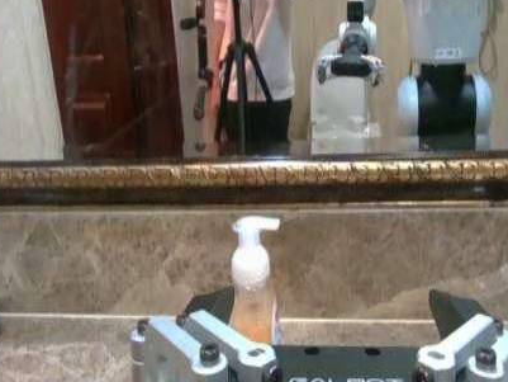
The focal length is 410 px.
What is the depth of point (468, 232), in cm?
55.5
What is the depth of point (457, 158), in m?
0.527
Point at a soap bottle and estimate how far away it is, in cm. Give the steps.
Location: (254, 317)
Edge pixels: (232, 279), (271, 279)
Size in pixels = 271 - 232 = 39 px
Actual size ≈ 4.5 cm
Distance = focal length × actual size / size in pixels = 410 × 4.5 / 39 = 47.3 cm
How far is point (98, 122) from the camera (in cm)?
201.6
